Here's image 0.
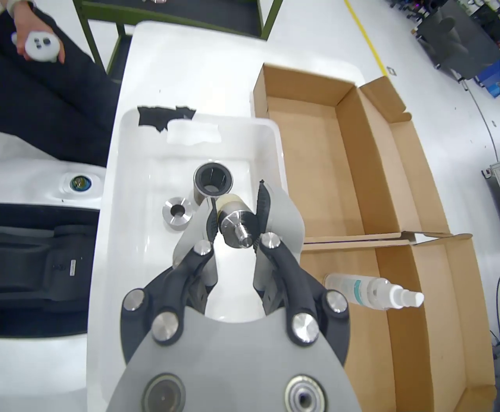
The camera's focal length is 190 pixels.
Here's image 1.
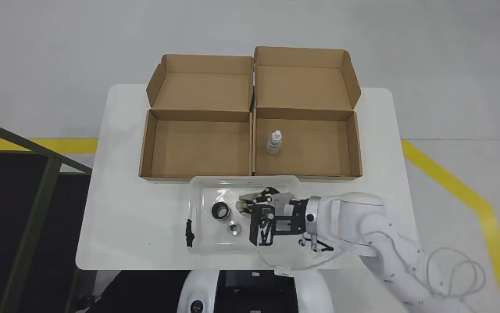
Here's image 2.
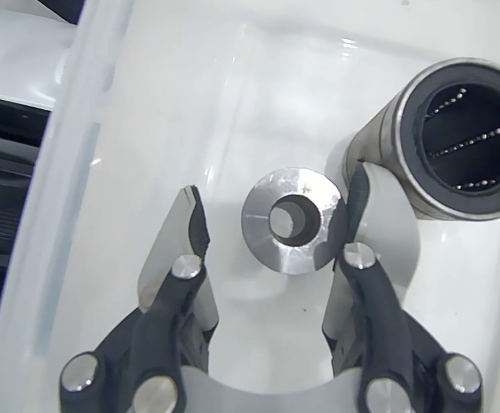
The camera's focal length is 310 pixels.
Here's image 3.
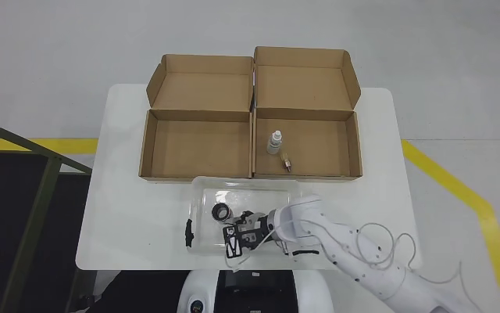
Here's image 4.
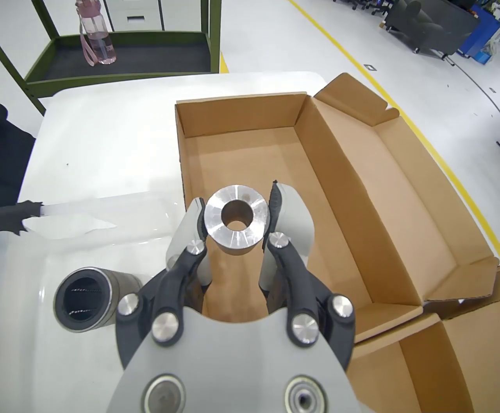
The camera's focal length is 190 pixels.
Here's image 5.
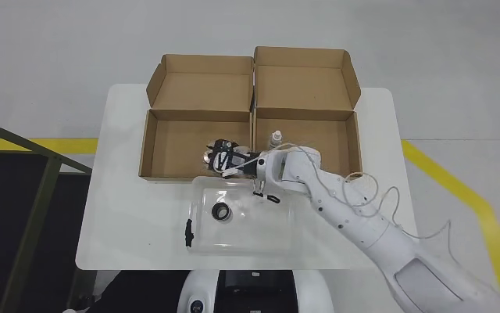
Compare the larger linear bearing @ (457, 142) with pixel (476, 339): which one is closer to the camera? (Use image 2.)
The larger linear bearing @ (457, 142)
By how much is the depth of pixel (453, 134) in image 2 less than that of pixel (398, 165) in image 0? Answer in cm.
32 centimeters
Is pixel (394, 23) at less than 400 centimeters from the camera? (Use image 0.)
Yes
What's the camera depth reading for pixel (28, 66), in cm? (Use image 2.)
Approximately 41 centimeters
